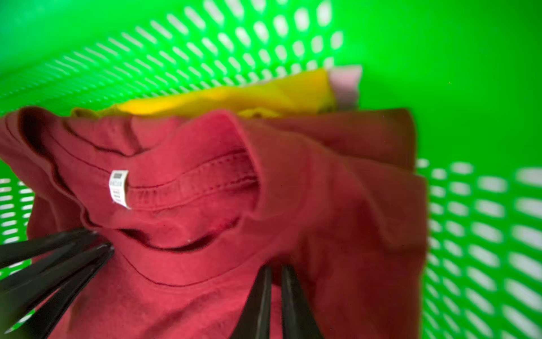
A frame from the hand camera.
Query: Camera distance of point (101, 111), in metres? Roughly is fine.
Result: 0.15 metres or so.
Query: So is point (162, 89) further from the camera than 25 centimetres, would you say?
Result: No
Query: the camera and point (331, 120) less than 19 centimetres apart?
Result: Yes
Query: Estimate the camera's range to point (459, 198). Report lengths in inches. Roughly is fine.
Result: The camera is 3 inches from point (459, 198).
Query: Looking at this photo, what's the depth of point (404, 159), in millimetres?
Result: Close to 90 millimetres.
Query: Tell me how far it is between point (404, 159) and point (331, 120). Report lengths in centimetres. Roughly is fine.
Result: Roughly 4 centimetres.
